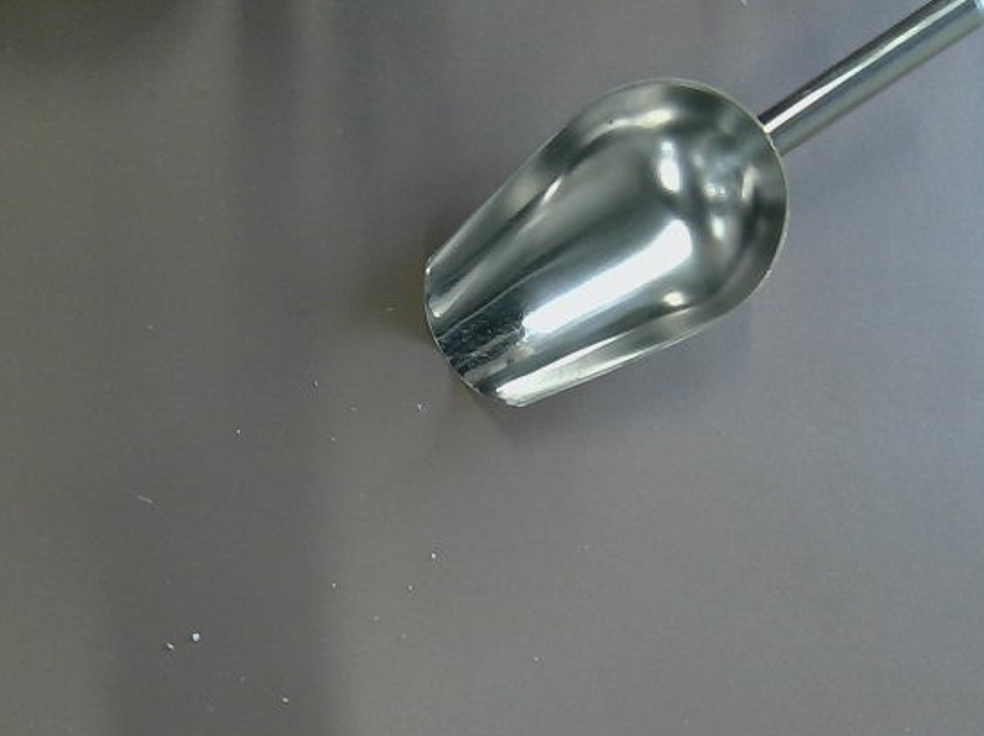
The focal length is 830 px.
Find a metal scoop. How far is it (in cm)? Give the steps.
Pixel: (638, 228)
Endpoints: (631, 87), (778, 250)
Apparent size = √((778 − 631)² + (250 − 87)²) = 219 px
Actual size ≈ 8.5 cm
Distance = focal length × actual size / apparent size = 830 × 8.5 / 219 = 32.2 cm
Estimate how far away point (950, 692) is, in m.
0.361
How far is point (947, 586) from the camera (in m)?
0.362
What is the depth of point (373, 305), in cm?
34.9
